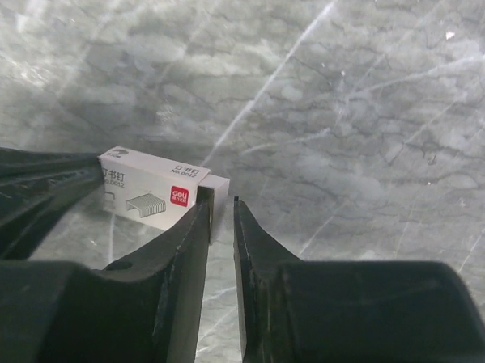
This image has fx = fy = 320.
Projected onto the approach axis, the distance from the fingertips to the small beige staple box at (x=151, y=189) comes to 0.006 m.
To reach the small beige staple box, the hand has to go left.
